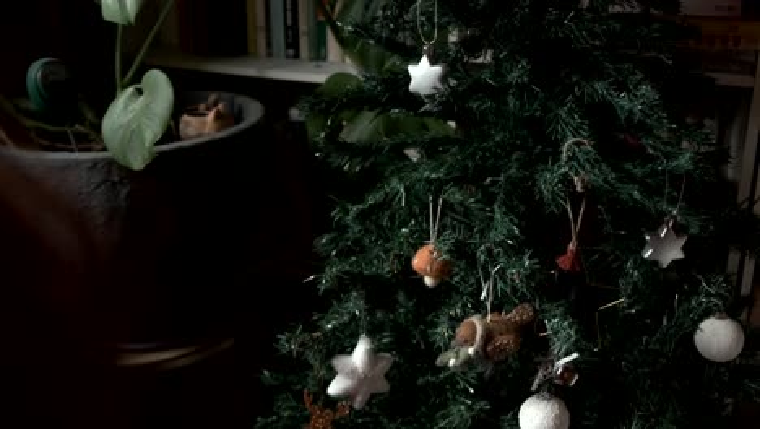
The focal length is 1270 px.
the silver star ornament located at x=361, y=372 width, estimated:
0.06 m.
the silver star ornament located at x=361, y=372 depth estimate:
1.27 m.
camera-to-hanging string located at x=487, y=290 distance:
1.27 m.
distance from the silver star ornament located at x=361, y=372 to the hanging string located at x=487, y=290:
0.15 m.
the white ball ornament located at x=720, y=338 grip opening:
0.05 m.
